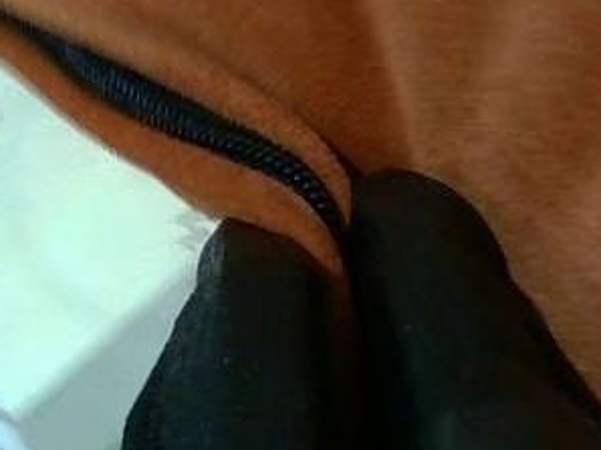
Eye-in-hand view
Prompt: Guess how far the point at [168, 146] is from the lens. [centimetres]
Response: About 8.8 cm.

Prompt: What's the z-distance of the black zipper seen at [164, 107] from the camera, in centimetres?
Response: About 8.9 cm.

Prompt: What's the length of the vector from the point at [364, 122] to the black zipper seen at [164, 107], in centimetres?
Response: About 2.2 cm.

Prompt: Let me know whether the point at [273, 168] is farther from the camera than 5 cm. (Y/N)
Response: Y.

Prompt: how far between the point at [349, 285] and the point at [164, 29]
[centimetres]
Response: About 3.7 cm.

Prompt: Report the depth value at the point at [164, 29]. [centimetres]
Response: About 9.2 cm.

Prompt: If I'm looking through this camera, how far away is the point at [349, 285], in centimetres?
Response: About 7.8 cm.

